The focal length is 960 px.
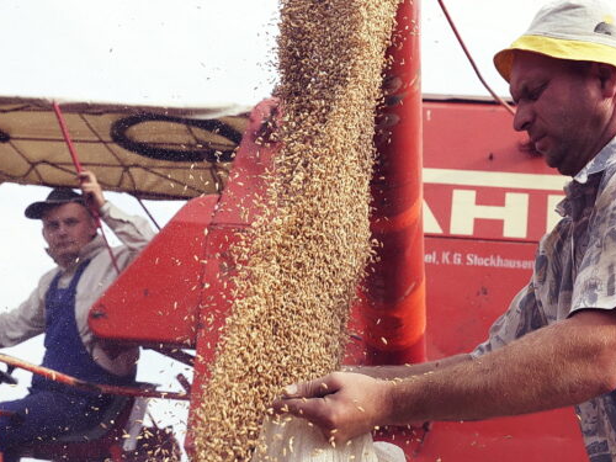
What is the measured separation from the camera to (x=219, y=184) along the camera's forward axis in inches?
204

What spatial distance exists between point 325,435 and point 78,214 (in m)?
3.42

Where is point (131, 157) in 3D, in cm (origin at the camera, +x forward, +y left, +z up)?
(507, 93, 39)

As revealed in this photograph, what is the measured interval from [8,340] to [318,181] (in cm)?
334

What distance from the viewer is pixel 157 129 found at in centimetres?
482

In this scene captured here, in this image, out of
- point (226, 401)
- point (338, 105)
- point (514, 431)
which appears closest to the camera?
point (226, 401)

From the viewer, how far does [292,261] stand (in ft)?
6.53

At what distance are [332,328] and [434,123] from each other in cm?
200

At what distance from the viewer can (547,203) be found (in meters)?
3.77

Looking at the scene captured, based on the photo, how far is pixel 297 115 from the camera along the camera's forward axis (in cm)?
222

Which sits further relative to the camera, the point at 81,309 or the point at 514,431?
the point at 81,309

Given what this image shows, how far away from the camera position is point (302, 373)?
191 centimetres

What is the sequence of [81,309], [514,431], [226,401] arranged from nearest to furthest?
[226,401] → [514,431] → [81,309]

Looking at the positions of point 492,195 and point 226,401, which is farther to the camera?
point 492,195

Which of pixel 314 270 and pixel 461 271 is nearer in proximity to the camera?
pixel 314 270

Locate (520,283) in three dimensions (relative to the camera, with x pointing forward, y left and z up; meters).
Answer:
(3.69, -0.82, -0.21)

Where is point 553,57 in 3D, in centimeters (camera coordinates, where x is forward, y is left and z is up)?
(187, -48, 34)

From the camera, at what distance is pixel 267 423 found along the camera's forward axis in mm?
1710

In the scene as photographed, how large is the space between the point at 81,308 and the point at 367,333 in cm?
191

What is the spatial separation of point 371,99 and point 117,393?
1.82 m

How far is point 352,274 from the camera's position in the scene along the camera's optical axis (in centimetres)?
235

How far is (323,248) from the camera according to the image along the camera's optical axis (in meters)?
2.08

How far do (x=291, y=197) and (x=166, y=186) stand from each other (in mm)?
3360
